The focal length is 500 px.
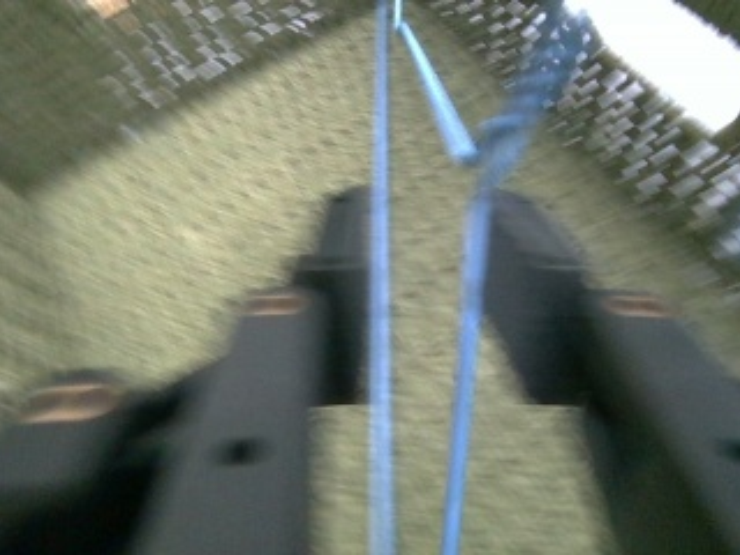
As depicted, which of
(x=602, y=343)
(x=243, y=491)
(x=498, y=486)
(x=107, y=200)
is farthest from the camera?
(x=107, y=200)

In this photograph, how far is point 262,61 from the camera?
30.6 centimetres

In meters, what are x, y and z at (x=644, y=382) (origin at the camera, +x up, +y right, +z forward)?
(-0.013, 0.034, 0.060)

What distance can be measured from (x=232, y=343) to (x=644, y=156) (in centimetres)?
19.6

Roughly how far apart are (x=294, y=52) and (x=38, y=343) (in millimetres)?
208

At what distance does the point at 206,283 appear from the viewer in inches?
9.65

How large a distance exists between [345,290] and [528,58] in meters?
0.21

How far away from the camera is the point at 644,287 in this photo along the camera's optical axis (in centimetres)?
20.6

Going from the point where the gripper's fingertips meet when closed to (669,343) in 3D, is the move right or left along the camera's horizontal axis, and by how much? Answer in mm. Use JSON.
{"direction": "right", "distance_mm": 30}

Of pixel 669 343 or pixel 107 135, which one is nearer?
pixel 669 343

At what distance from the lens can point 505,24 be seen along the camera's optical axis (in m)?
0.25

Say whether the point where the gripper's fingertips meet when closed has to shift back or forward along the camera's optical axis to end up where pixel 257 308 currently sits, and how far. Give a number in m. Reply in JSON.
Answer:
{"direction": "back", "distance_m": 0.029}

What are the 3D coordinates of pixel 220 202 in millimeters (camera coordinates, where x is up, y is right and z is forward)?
(39, -77, 265)

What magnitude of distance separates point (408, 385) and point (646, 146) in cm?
13.8

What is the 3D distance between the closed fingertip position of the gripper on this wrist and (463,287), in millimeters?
120

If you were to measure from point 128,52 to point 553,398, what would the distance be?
0.928ft

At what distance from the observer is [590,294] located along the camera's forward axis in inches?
3.15

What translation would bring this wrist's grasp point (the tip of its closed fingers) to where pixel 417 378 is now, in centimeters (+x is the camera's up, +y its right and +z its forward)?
(-4.7, 0.9, 10.2)

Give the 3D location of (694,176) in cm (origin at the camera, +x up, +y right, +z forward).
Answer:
(3.8, 12.4, 18.4)

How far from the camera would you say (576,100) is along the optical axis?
22.3 centimetres

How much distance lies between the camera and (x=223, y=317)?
236 millimetres

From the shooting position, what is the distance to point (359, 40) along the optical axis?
11.84 inches

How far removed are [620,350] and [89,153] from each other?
30.7 centimetres

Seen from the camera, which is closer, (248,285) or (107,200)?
(248,285)

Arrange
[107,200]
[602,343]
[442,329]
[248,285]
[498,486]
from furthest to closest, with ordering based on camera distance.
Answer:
1. [107,200]
2. [248,285]
3. [442,329]
4. [498,486]
5. [602,343]

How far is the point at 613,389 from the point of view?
0.218 feet

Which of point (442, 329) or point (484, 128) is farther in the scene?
point (484, 128)
